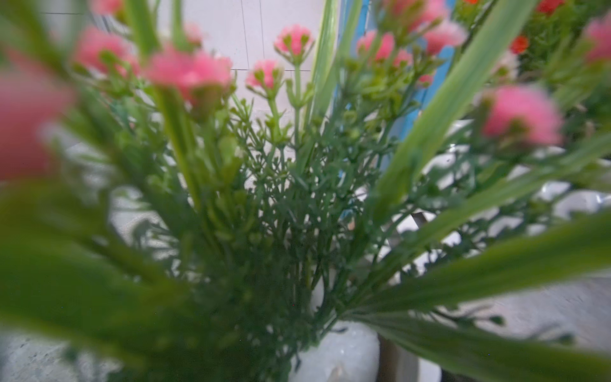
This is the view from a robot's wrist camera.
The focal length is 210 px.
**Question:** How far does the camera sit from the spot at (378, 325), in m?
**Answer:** 0.091 m

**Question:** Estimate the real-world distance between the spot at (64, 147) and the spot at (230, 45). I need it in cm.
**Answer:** 50.8 cm

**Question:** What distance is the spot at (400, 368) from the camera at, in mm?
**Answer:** 80 mm

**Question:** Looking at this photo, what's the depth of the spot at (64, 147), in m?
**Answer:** 0.048 m

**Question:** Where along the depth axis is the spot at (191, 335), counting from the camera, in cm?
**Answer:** 7.3 cm

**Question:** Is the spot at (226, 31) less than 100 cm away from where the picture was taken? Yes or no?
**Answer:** yes

